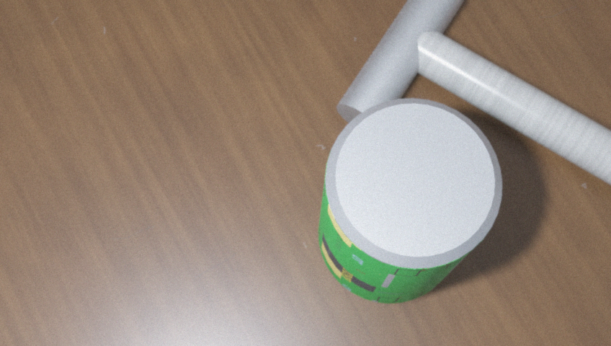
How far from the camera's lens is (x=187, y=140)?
474 millimetres

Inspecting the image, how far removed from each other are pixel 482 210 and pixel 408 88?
0.148m

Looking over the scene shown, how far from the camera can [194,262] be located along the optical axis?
0.454m

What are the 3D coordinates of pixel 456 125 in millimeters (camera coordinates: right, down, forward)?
(64, -20, 362)

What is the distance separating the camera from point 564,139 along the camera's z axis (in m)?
0.454

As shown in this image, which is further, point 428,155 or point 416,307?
point 416,307

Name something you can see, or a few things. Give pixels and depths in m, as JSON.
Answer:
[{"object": "can", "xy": [406, 198], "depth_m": 0.352}]

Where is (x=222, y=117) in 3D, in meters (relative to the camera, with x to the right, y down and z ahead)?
(-0.046, -0.031, 0.478)

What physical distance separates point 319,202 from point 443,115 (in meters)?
0.121

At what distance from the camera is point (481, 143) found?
36.0cm

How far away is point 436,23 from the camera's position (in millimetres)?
470

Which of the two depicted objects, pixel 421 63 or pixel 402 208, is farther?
pixel 421 63

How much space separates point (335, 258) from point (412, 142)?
79 mm

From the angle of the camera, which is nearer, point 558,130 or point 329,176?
point 329,176

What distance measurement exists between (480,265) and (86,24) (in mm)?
259

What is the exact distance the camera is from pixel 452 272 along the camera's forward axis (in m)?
0.455

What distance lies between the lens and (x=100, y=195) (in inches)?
18.27

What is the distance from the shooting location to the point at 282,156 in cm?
47.2
